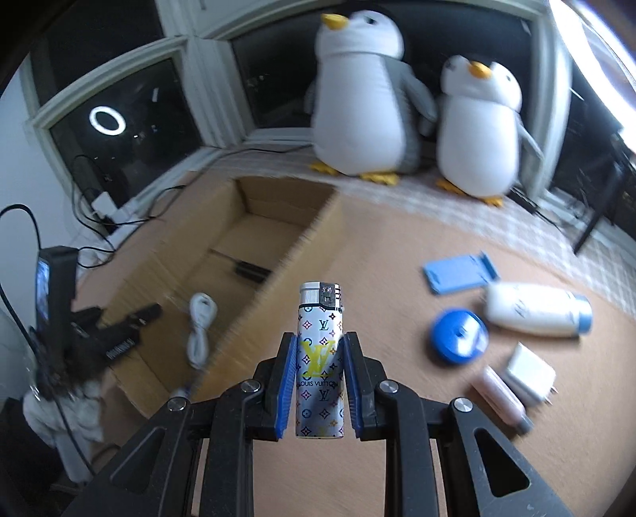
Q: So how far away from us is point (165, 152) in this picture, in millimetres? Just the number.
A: 484
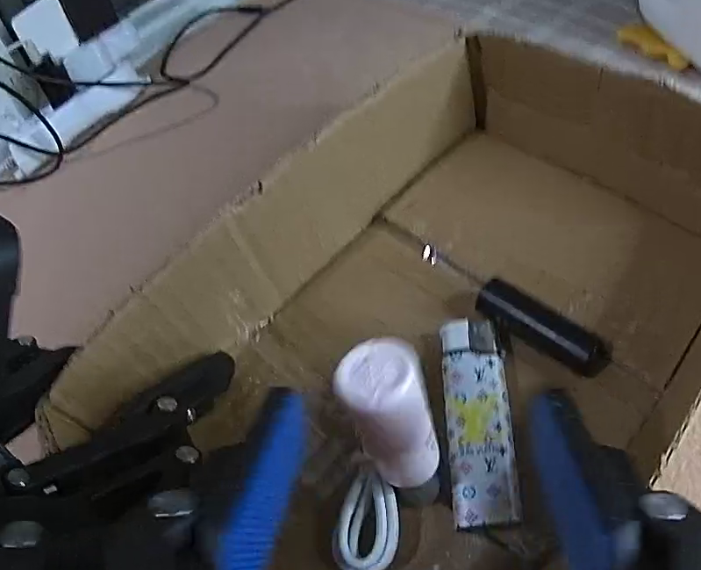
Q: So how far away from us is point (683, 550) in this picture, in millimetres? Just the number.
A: 59
